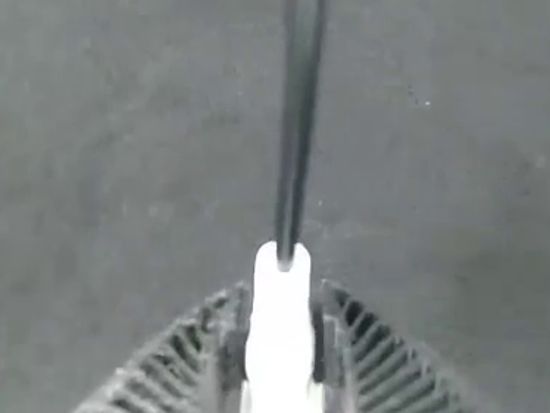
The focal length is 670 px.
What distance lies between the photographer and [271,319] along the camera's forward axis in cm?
11.8

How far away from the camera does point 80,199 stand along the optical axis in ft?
0.736

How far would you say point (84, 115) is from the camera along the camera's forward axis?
22.9cm

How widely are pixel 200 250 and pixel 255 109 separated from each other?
50 mm

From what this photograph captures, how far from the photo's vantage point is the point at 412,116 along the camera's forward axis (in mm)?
220

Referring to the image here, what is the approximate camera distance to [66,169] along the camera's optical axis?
22.6 centimetres

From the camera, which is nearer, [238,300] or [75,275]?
[238,300]

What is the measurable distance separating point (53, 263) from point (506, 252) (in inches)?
5.74

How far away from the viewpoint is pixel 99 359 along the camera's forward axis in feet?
0.706

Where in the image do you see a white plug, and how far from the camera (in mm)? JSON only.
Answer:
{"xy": [280, 366], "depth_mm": 117}

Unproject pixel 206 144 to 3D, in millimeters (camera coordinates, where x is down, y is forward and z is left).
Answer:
(-20, 224, 22)

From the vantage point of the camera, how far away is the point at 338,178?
21.8cm

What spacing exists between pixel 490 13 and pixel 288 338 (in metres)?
0.155

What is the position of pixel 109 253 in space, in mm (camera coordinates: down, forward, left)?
(15, 220, 53)

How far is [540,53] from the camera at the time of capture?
0.219 m

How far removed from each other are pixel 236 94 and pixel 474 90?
80mm

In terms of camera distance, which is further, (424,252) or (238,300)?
(424,252)
